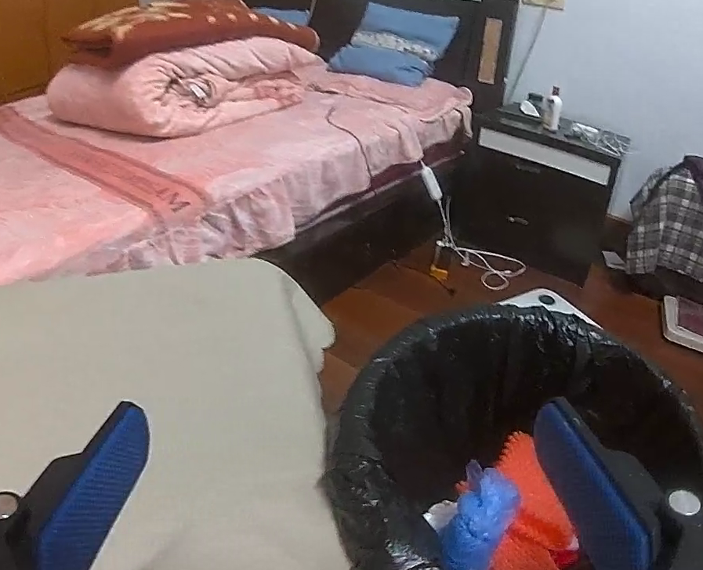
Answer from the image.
Q1. Please report the distance between the lens and point (x=69, y=156). No need to be exact.
A1. ~1019 millimetres.

Q2. Point (x=548, y=39) is how far from the camera? No need to be exact.
A2. ~1533 millimetres.

Q3. From the camera, how far is point (x=269, y=494)? No need to be exact.
A3. ~317 millimetres.

Q4. I need to know: is point (x=509, y=27) nearer the camera than point (x=135, y=193) is? (Y/N)
A4. N.

